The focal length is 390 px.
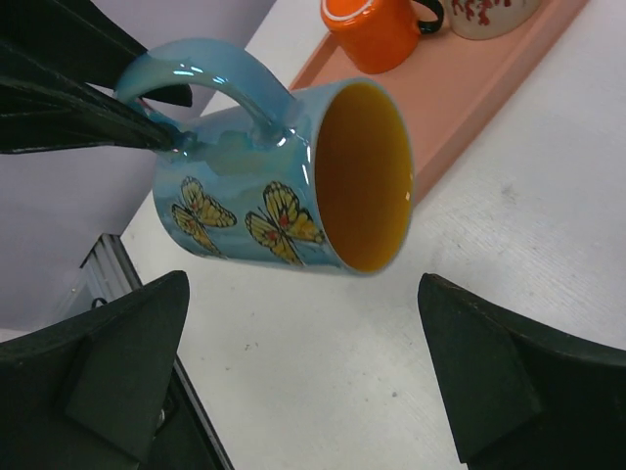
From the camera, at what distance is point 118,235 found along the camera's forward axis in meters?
0.764

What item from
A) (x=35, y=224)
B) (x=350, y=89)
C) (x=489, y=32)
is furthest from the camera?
(x=35, y=224)

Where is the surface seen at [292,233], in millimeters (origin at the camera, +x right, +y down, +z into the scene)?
(-7, 0, 149)

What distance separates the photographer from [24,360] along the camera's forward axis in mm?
64

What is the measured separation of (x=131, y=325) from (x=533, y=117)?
15.44 inches

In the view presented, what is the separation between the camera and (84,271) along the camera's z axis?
755 millimetres

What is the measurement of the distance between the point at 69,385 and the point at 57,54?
0.146 meters

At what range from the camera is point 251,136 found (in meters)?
0.149

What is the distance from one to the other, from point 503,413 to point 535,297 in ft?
0.942

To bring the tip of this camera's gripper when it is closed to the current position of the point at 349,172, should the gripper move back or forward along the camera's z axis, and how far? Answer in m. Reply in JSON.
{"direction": "forward", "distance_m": 0.048}

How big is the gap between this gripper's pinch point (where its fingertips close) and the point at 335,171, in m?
0.072

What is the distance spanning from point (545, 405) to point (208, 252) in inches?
6.37

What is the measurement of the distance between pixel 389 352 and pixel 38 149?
33.8 centimetres

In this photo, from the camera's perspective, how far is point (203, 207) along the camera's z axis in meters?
0.175

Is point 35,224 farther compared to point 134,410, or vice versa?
point 35,224

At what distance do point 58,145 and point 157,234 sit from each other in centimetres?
51.0

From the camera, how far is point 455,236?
379 mm

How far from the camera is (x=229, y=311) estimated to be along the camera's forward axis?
0.523 m

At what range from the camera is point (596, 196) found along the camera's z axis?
32.2 centimetres

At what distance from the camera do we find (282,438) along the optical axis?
436 millimetres

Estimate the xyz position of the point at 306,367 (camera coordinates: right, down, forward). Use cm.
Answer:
(-0.5, 15.3, 43.8)

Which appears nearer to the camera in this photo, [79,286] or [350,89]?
[350,89]

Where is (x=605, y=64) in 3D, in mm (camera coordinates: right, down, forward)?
(262, -150, 338)

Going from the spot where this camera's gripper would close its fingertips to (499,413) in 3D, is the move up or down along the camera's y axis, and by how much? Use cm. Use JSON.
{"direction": "down", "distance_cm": 2.3}

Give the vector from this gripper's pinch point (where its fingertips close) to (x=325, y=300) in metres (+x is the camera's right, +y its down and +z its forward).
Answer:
(0.019, 0.058, 0.295)

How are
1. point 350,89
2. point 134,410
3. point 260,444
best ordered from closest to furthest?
point 134,410 < point 350,89 < point 260,444

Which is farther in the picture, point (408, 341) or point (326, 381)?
point (326, 381)
